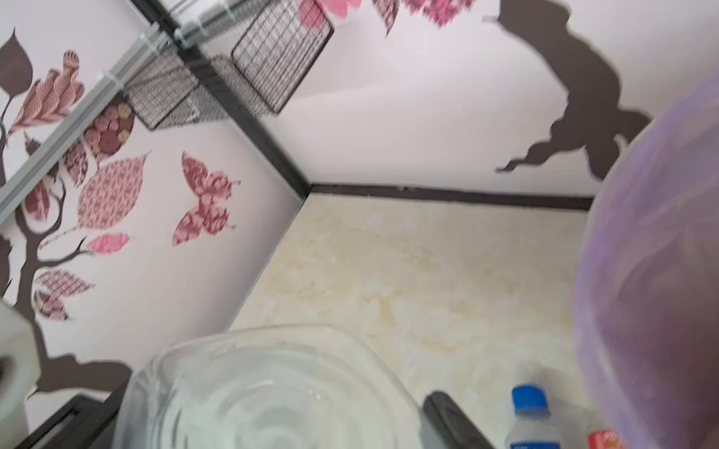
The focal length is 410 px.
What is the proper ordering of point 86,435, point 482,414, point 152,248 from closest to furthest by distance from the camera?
point 86,435
point 482,414
point 152,248

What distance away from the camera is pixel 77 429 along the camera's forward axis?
15.6 centimetres

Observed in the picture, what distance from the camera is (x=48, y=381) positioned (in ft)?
2.051

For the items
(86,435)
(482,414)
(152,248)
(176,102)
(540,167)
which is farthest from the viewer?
(152,248)

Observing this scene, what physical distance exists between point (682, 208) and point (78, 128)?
0.718 meters

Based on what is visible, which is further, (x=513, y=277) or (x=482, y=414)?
(x=513, y=277)

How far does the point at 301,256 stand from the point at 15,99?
54.6cm

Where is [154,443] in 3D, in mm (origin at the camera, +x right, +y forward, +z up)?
(-39, 76, -39)

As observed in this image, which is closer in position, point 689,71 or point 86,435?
point 86,435

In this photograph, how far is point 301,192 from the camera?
956 millimetres

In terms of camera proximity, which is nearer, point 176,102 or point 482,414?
point 482,414

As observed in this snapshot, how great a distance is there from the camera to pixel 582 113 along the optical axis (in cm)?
53.2

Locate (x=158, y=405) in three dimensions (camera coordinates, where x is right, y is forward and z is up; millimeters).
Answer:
(-41, 81, -34)

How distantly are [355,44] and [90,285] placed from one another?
58.0cm

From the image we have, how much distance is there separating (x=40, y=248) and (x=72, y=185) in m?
0.106

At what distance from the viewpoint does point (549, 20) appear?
45.6 centimetres

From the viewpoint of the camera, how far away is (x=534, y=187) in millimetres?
643

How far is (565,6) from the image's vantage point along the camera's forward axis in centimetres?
43.9

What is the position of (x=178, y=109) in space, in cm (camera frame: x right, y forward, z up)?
(-32.8, 68.2, 19.4)

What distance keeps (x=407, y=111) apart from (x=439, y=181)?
5.96 inches

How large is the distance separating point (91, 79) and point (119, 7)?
0.133m

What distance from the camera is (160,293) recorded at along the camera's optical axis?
0.751m

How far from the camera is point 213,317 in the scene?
2.761ft
